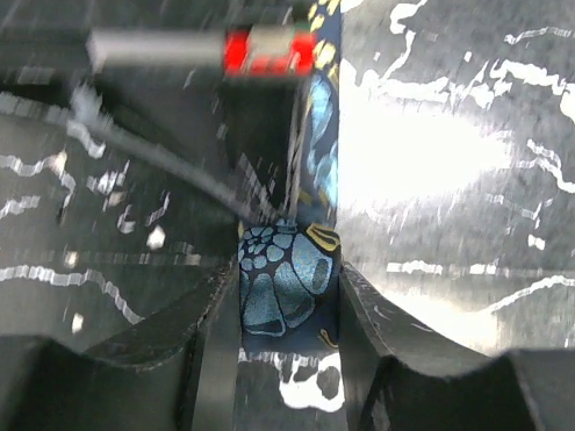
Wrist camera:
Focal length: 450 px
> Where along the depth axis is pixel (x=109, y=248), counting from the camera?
Roughly 18.8 centimeters.
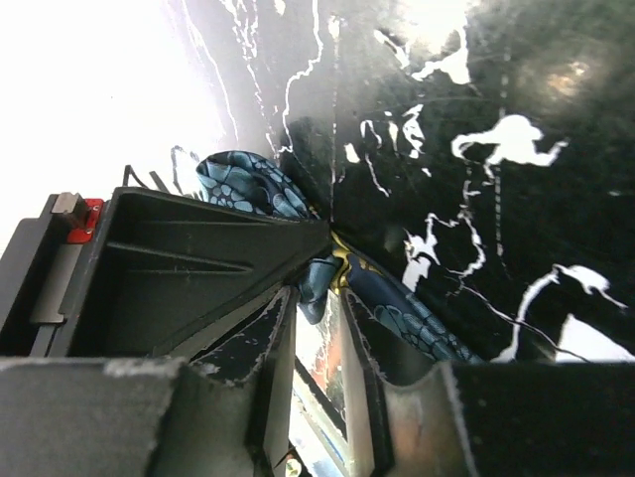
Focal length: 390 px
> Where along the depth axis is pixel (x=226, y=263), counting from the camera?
Roughly 13.6 centimeters.
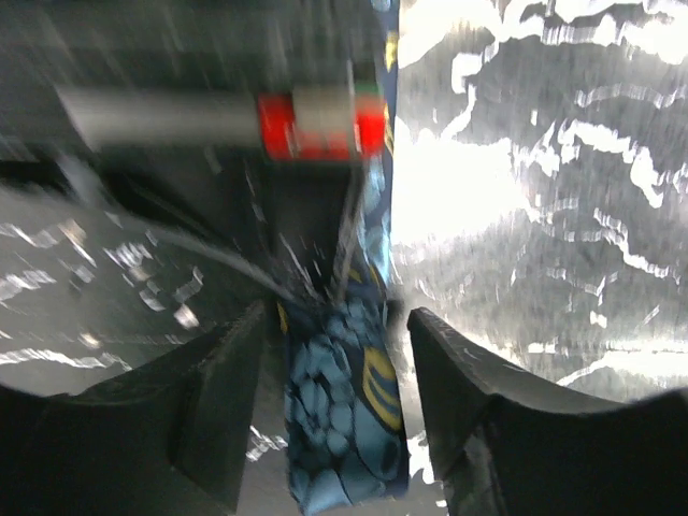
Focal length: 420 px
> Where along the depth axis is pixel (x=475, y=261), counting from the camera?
Roughly 16.6 centimeters.
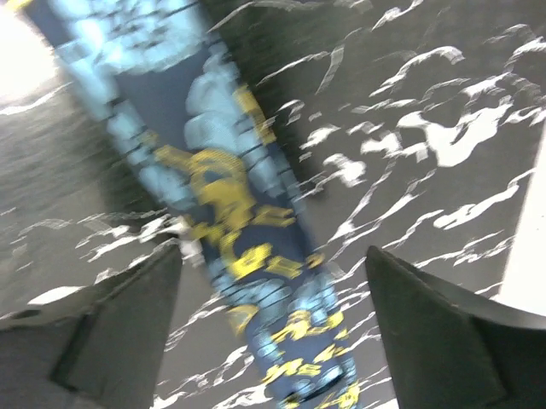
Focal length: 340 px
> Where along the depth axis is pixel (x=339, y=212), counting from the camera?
Roughly 16.7 centimeters.
